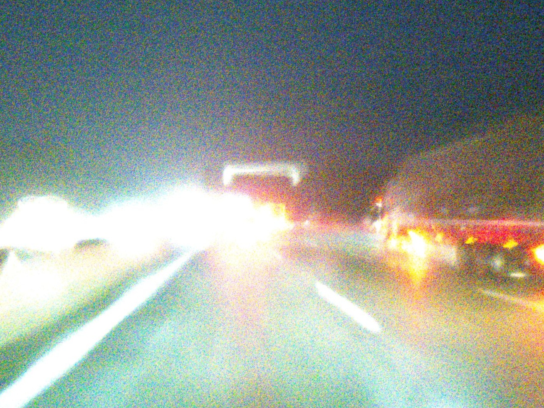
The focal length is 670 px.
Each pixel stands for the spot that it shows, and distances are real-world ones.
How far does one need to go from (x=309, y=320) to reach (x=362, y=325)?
0.77 metres

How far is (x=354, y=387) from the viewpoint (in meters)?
5.98

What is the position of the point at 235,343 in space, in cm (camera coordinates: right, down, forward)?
(-44, 159, 801)

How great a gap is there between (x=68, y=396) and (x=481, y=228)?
50.7 ft

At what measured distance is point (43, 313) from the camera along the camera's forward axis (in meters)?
9.60

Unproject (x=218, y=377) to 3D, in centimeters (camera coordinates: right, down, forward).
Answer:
(-51, 158, 636)

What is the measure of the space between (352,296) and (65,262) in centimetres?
515

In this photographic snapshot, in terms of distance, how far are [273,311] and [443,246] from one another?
1261 centimetres

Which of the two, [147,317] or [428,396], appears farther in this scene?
[147,317]

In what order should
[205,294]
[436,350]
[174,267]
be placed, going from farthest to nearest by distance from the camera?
1. [174,267]
2. [205,294]
3. [436,350]

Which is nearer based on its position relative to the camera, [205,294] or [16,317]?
[16,317]

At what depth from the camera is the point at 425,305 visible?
1171 centimetres

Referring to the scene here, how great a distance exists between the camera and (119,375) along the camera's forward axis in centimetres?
627

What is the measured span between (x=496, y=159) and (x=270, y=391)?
14.0 metres

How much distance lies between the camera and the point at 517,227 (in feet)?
54.3

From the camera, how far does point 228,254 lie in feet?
101

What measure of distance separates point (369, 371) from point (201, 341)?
232 cm

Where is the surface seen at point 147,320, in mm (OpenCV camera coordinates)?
(-1849, 1645, 9881)

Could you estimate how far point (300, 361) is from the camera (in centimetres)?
712

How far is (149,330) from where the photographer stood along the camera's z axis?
8813 mm

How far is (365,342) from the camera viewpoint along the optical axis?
814cm

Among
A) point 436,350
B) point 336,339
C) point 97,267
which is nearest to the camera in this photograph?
point 436,350

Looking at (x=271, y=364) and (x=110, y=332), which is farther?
(x=110, y=332)
